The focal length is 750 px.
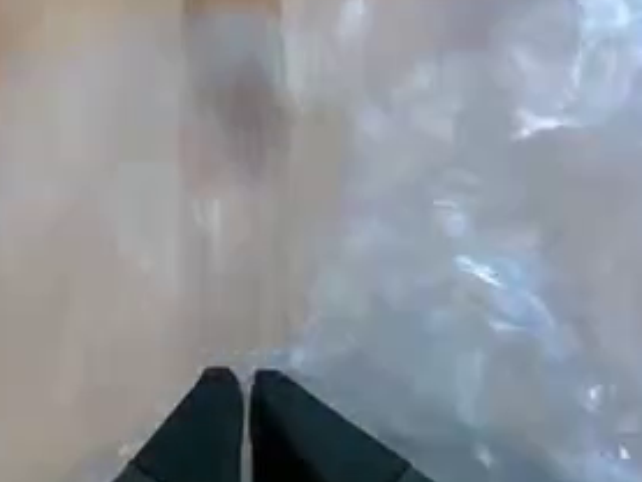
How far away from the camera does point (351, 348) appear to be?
0.710 feet

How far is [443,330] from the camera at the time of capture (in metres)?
0.226

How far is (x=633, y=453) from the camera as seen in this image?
21.1cm

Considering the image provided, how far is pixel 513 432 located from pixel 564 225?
7.4 centimetres

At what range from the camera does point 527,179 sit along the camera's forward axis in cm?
26.1

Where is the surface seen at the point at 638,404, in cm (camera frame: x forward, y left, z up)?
(21.9, -8.5, -4.5)

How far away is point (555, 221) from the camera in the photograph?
0.831 feet

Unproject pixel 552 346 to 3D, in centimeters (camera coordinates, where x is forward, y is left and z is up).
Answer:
(22.7, -6.5, -3.1)

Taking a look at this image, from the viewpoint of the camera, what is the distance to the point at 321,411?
9.0 centimetres

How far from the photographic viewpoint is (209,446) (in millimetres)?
78

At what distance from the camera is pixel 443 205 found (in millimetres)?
251

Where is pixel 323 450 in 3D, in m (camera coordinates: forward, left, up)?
(0.078, 0.000, -0.022)

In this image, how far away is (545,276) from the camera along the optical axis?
0.791ft
